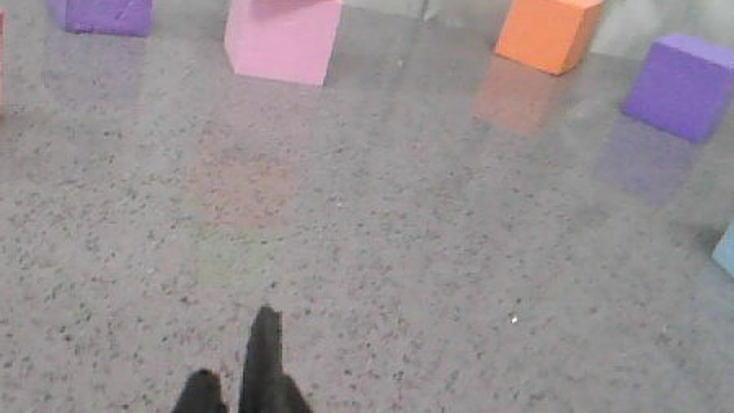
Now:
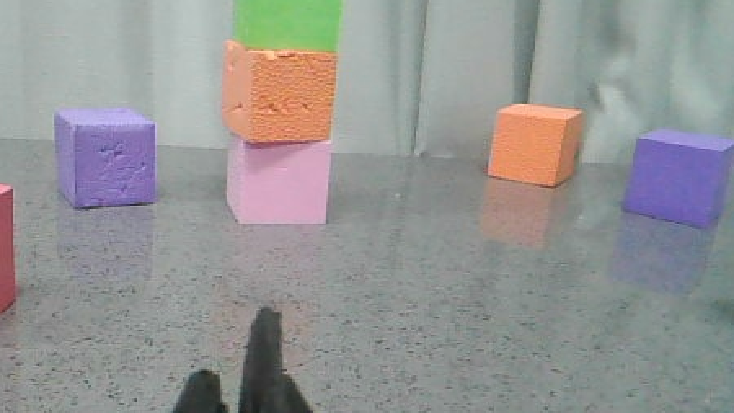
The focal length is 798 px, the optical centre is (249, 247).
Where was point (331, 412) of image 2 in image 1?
[304, 293]
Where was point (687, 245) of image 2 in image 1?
[676, 160]
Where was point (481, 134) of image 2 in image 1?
[497, 6]
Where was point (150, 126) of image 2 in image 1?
out of view
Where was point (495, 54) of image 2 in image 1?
out of view
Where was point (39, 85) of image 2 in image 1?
out of view
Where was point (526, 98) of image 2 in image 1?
out of view
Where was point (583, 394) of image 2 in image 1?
[548, 304]
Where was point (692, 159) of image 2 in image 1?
[703, 71]
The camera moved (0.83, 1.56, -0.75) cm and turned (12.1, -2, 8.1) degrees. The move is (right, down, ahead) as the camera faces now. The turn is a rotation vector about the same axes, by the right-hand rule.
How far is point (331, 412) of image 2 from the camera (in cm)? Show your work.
Match in image 1: (304, 293)
Lens distortion: small
With the camera's turn undone = (304, 293) rotated by (-12.1, 2, -8.1) degrees = (353, 456)
Disparity in y = 456 − 412 = 44 px
Pixels from centre = 456 − 247 = 209 px
Depth = (focal length × move down − pixels from centre × move ahead) / disparity = (798 × 1.56 − 209 × (-0.75)) / 44 = (1244.88 − (-156.75)) / 44 = 1401.63 / 44 = 31.9 cm
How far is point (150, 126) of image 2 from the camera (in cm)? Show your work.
Match in image 1: out of view, so can't triangulate
Depth by eye ≈ 56.8 cm
